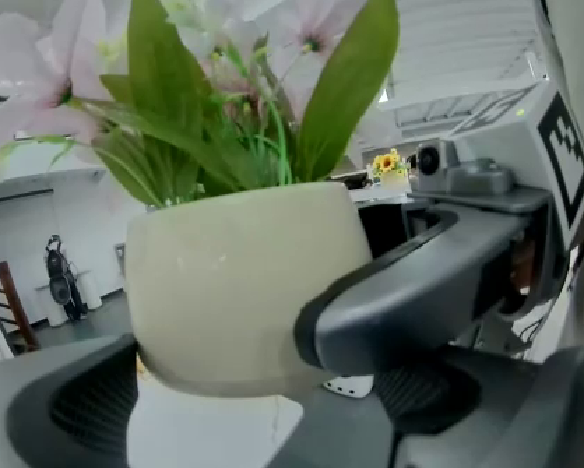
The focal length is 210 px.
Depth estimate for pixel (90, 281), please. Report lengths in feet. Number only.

9

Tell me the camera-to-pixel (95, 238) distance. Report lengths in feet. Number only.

10

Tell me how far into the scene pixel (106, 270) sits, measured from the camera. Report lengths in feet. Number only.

11

